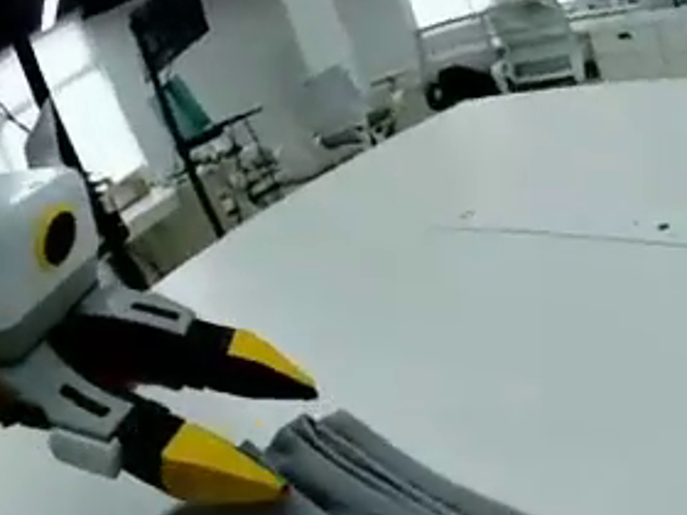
**Question:** How far off is the point at (558, 364) from whoever took this picture? Reply in plain English.
**Answer:** The estimated depth of the point at (558, 364) from the camera is 25 cm.

**Question:** Please determine whether the point at (599, 359) is closer to the camera than the point at (592, 155). (Y/N)
**Answer:** Y

**Question:** What depth would a depth sensor at the camera report for the point at (195, 114)? Reply in plain English.
**Answer:** Looking through the camera, the point at (195, 114) is about 188 cm away.

**Question:** Depth reading at the point at (65, 386)? Reply in plain English.
**Answer:** The point at (65, 386) appears at a camera distance of 20 cm.

**Question:** Out of the point at (327, 511) and the point at (624, 64), which is closer in? Reply in plain English.
**Answer:** Looking at the point at (327, 511) and the point at (624, 64), what sits nearer the lens is the point at (327, 511).

